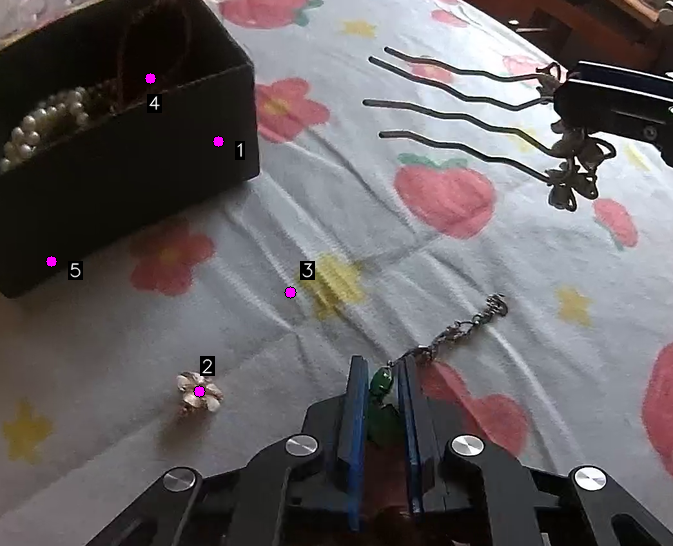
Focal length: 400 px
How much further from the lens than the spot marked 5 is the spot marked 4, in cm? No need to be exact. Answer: roughly 6 cm
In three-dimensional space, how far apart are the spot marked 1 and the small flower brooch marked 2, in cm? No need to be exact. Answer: roughly 9 cm
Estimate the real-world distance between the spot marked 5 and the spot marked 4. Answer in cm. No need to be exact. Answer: roughly 12 cm
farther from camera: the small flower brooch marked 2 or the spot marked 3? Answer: the spot marked 3
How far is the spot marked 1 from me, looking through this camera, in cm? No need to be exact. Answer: roughly 13 cm
